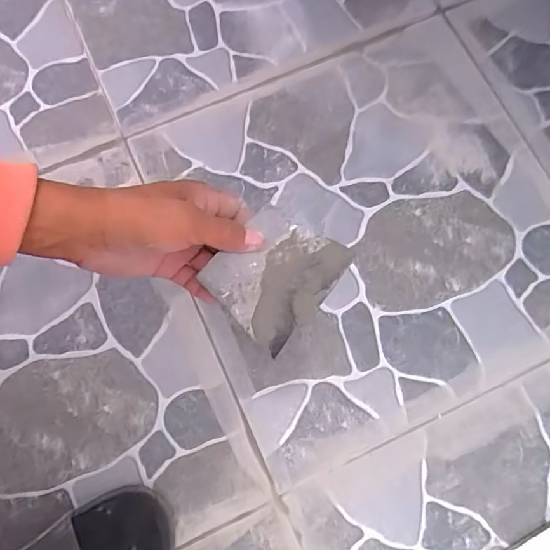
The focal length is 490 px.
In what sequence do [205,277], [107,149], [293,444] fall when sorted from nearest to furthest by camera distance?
[205,277]
[293,444]
[107,149]

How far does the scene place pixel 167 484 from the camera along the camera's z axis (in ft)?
1.444

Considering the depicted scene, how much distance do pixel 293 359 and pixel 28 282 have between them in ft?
0.888

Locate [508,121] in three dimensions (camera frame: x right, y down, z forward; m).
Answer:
(0.255, -0.168, 0.533)

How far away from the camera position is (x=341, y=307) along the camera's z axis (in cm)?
48.0

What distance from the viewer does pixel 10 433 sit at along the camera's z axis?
44.8 cm

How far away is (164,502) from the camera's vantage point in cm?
43.1

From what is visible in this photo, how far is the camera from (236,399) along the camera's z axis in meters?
0.459

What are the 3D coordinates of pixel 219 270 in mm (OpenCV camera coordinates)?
(-40, -3, 351)

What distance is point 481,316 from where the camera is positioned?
1.569 ft

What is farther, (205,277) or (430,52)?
(430,52)

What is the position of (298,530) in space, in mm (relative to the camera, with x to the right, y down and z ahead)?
(21, 226, 431)

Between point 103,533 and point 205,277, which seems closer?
point 205,277

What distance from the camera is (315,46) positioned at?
0.553 meters

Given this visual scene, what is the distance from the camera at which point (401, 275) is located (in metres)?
0.489

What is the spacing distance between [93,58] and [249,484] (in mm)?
476

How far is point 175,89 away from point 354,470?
1.420 feet

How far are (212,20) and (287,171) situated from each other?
0.208 metres

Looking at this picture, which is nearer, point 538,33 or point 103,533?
point 103,533

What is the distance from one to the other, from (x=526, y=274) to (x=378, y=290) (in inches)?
5.91

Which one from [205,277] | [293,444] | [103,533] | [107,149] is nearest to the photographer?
[205,277]

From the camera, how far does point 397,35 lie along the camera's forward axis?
0.560 meters

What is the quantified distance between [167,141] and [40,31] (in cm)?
20.2
